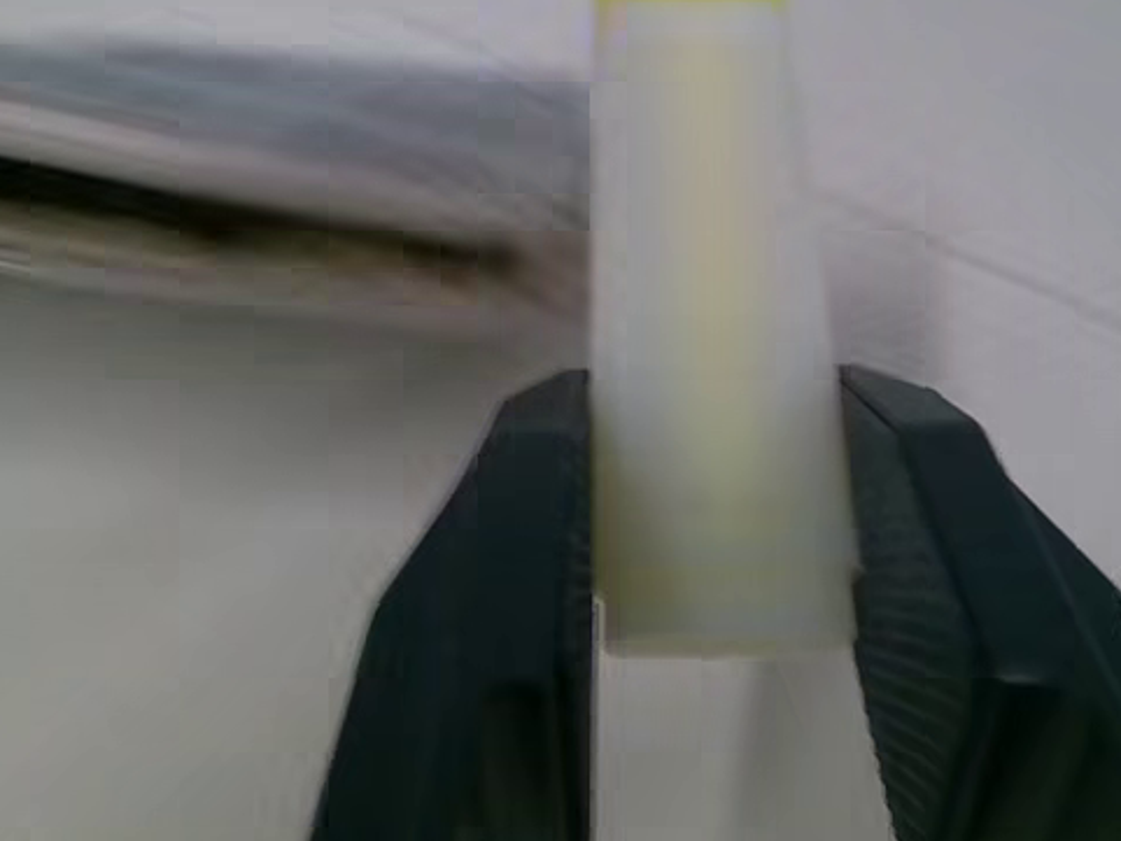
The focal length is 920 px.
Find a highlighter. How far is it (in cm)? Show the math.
Position in the image: (702, 248)
Edge pixels: (593, 250), (817, 242)
Apparent size = sqrt((817 - 593)^2 + (250 - 242)^2) = 224 px
Actual size: about 2.3 cm
Depth = focal length * actual size / apparent size = 920 * 2.3 / 224 = 9.4 cm
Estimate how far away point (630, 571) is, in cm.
8.0
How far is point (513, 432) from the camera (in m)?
0.077
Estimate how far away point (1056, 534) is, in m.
0.066
